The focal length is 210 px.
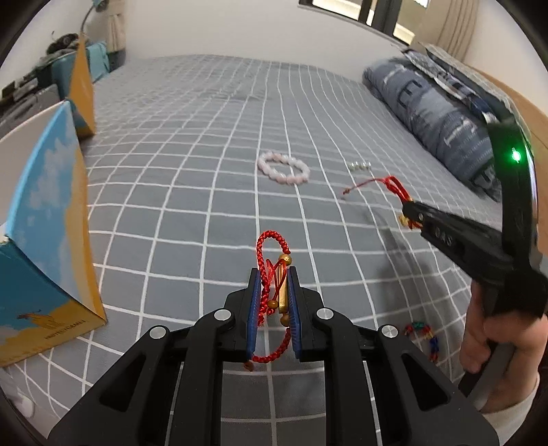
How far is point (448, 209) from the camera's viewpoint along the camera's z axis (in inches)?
12.60

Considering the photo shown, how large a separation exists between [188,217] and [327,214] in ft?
0.50

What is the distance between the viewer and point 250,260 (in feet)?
0.60

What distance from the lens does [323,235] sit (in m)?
0.22

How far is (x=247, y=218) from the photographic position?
0.700 ft

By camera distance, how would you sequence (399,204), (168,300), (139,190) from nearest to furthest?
(168,300)
(139,190)
(399,204)

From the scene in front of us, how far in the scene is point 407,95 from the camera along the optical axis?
0.63 metres

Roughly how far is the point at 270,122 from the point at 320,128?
12.3cm

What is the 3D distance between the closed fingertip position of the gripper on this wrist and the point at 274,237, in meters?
0.03

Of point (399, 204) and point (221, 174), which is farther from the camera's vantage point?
point (399, 204)

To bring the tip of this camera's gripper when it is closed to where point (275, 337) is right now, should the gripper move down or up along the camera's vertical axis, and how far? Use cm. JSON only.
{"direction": "down", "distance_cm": 4.9}

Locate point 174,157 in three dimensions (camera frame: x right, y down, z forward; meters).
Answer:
(-0.138, -0.096, 0.264)

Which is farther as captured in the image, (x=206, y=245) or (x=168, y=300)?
(x=206, y=245)

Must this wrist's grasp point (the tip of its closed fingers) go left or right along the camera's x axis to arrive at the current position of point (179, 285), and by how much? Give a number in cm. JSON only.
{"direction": "left", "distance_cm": 7.6}

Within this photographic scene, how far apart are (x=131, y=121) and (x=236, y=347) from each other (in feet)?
1.60

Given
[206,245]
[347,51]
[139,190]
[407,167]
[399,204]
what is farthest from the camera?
[347,51]

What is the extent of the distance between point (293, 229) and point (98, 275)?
200 millimetres

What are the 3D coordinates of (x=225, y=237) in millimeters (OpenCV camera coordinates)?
(-44, 11, 194)

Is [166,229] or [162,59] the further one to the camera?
[162,59]

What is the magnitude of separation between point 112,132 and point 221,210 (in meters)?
0.33

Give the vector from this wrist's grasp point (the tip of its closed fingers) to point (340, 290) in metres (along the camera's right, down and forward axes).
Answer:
(0.062, 0.023, 0.047)

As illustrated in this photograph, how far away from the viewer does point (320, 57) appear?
0.86m

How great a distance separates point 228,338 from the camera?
0.210 ft

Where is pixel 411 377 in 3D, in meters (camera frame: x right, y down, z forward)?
(0.044, 0.048, 0.043)

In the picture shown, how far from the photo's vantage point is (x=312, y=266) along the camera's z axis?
0.19 meters

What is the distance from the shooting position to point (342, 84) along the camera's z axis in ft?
2.78

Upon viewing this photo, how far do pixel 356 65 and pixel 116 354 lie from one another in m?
1.40
